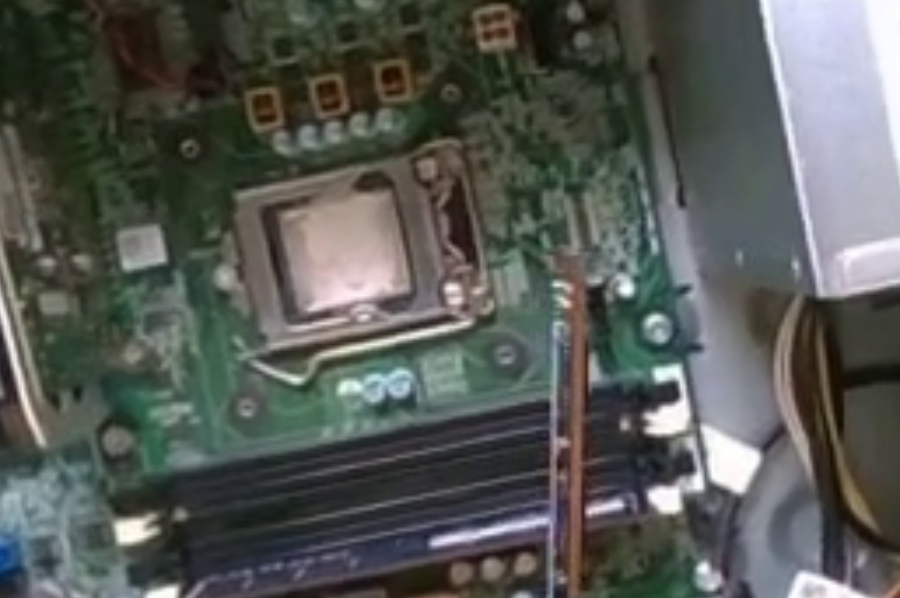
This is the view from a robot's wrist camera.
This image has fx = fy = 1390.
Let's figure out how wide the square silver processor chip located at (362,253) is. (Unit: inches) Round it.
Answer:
2 inches.
